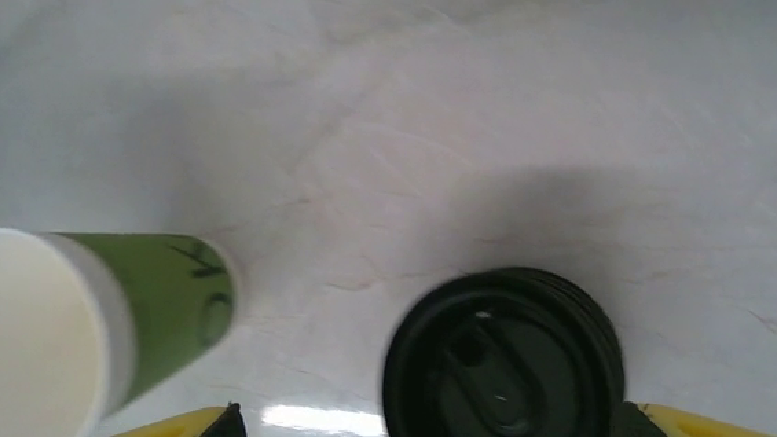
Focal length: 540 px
If the image were flipped only top to bottom, which side of the black lid at x=504, y=379 would the paper cup at x=94, y=316 be on, left or right?
A. right B. left
B. left
Facing the camera, which way do I nudge the black lid at x=504, y=379 so it gets nearer the paper cup at x=94, y=316, my right or left?
A. right B. left
A. right
